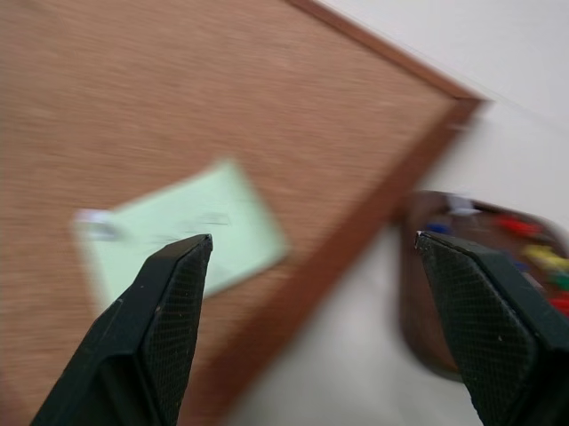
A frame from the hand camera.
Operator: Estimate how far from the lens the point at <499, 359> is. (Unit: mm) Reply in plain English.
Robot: The range from the camera to the point at <499, 359> is 67 mm.
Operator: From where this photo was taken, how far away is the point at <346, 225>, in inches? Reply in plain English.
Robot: The point at <346, 225> is at a depth of 6.5 in.
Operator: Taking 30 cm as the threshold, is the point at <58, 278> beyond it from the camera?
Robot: no
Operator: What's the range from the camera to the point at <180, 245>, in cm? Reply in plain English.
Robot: The point at <180, 245> is at a depth of 9.1 cm.
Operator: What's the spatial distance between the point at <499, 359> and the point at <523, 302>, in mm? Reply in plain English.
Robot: The Euclidean distance from the point at <499, 359> to the point at <523, 302> measures 12 mm.
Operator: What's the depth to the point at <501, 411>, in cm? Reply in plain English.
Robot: The camera sees the point at <501, 411> at a depth of 6.6 cm.
